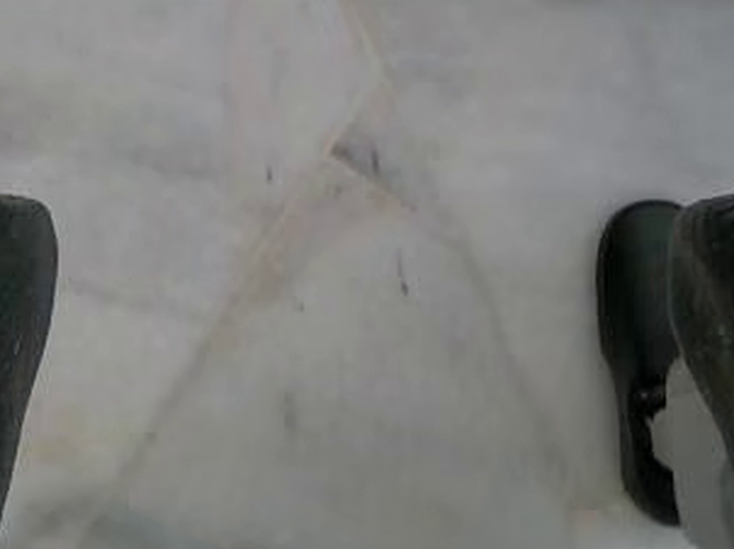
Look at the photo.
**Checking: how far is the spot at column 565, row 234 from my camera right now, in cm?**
roughly 65.4 centimeters

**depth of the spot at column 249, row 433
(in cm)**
roughly 67.9 centimeters

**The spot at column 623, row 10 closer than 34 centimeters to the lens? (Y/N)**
N

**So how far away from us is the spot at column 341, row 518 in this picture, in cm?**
roughly 67.0 centimeters

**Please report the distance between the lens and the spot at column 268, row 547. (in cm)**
roughly 67.8 centimeters

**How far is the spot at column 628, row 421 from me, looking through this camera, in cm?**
roughly 63.0 centimeters

